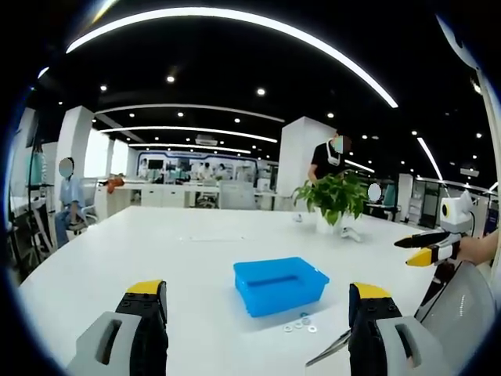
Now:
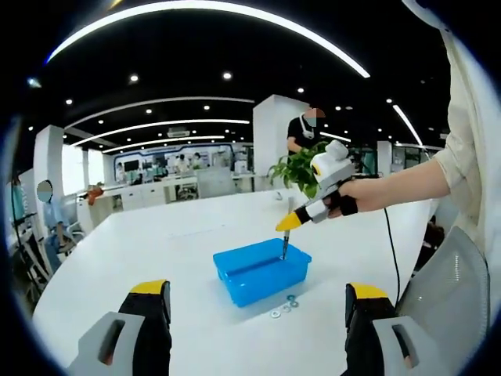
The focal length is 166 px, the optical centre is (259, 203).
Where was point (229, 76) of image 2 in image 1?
[263, 92]
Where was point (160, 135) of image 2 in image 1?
[188, 139]
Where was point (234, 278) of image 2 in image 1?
[252, 289]
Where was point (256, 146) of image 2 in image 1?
[281, 165]
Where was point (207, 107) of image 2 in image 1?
[237, 120]
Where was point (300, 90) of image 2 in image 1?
[330, 115]
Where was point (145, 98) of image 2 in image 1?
[179, 101]
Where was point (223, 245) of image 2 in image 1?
[242, 256]
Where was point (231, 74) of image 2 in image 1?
[265, 90]
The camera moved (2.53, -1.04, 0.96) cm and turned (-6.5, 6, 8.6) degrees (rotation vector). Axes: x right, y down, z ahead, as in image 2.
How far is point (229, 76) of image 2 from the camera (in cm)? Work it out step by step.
Match in image 1: (263, 92)
Lens distortion: too large to triangulate
Depth ≈ 238.6 cm
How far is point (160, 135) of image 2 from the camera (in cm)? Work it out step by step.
Match in image 1: (188, 139)
Lens distortion: too large to triangulate
Depth ≈ 443.6 cm
